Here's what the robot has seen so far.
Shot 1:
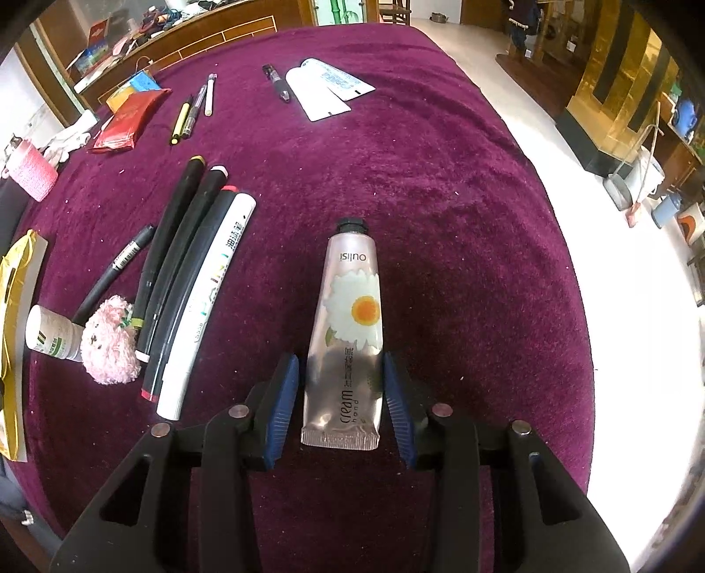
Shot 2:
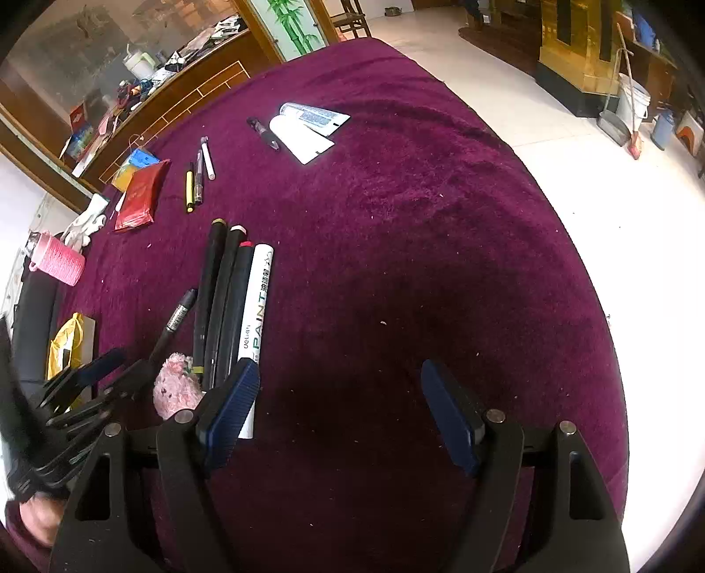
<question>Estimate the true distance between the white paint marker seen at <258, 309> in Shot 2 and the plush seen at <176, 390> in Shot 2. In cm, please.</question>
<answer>9.0</answer>
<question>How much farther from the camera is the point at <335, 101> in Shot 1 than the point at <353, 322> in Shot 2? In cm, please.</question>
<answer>3.9</answer>
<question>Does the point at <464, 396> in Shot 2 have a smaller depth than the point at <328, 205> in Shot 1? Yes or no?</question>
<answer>Yes.</answer>
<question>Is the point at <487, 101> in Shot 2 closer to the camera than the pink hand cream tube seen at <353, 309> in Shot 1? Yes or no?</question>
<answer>No.</answer>
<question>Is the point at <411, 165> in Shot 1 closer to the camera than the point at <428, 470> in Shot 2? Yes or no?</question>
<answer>No.</answer>
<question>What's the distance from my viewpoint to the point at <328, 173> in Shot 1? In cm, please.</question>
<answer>17.7</answer>
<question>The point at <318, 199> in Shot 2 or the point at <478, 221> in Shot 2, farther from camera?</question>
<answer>point at <318, 199> in Shot 2</answer>
